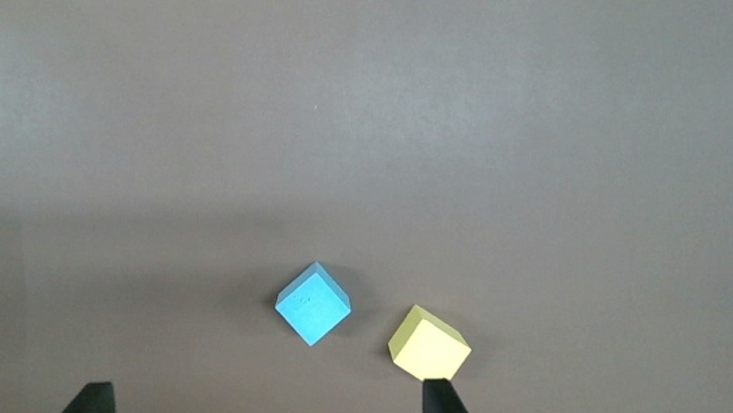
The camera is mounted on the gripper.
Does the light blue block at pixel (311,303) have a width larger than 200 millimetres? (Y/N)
N

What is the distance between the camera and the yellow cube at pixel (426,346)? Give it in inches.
22.3 inches

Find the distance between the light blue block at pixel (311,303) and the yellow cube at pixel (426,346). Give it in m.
0.133 metres

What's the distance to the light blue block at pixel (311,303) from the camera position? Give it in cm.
57.0 centimetres

